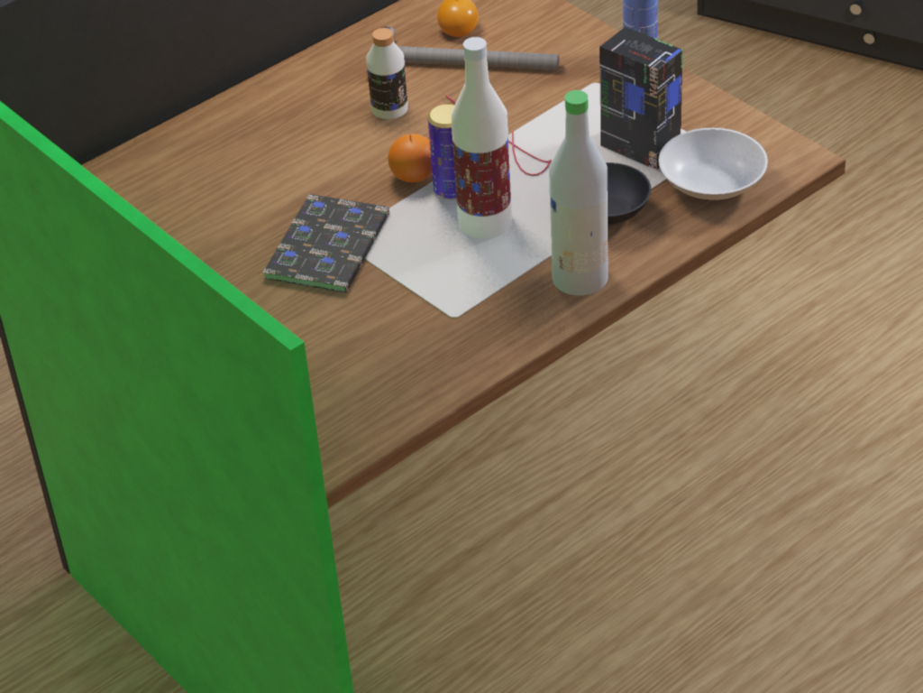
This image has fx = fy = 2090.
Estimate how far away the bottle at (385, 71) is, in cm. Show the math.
Physical size ~ 14.2 cm
Edge pixels: (382, 28), (390, 119)
Size in pixels = sqrt((390 - 382)**2 + (119 - 28)**2) = 91 px
Depth = focal length * physical size / size in pixels = 2090 * 14.2 / 91 = 326.1 cm
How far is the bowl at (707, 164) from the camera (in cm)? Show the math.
Physical size ~ 15.1 cm
Edge pixels: (660, 164), (766, 164)
Size in pixels = 766 - 660 = 106 px
Depth = focal length * physical size / size in pixels = 2090 * 15.1 / 106 = 297.7 cm
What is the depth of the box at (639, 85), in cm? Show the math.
Physical size ~ 18.8 cm
Edge pixels: (638, 161), (641, 33)
Size in pixels = sqrt((641 - 638)**2 + (161 - 33)**2) = 128 px
Depth = focal length * physical size / size in pixels = 2090 * 18.8 / 128 = 307.0 cm
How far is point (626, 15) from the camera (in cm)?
315.5
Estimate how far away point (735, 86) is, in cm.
450.0
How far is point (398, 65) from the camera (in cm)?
309.6
